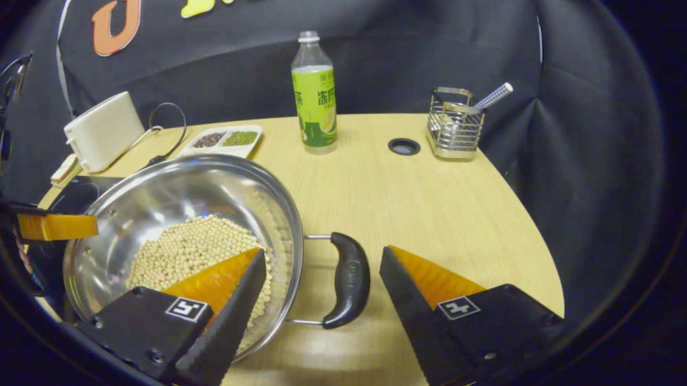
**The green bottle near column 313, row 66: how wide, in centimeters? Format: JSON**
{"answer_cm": 5.8}

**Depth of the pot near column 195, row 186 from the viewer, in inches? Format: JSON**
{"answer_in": 10.1}

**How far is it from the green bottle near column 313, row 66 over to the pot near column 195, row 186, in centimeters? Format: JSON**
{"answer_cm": 24.0}

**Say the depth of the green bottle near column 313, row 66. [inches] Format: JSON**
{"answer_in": 11.8}

